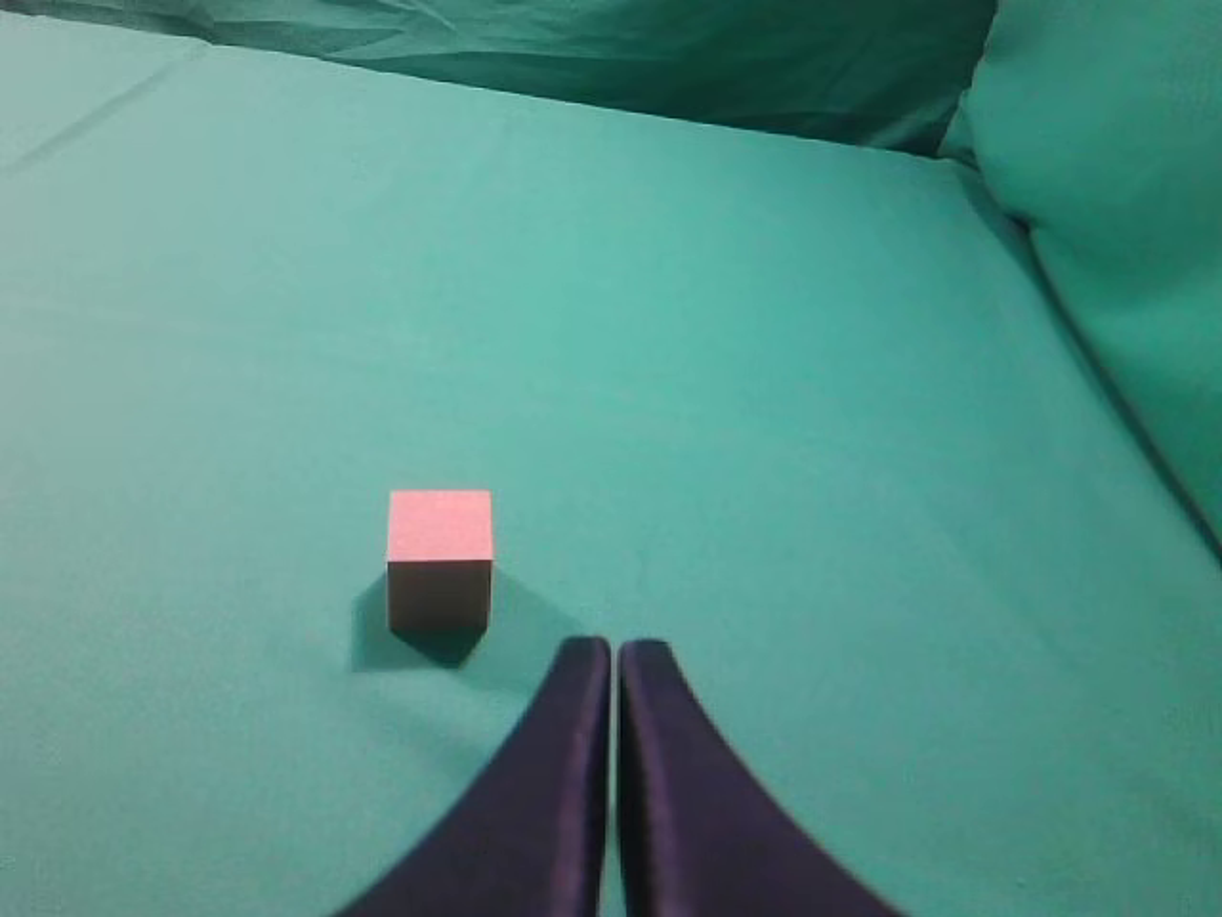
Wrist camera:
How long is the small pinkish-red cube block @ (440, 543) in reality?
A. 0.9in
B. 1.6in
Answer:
B
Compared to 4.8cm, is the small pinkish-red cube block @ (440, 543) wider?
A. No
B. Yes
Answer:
A
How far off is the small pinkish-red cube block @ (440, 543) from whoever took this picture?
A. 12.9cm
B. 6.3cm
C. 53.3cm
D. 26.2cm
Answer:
D
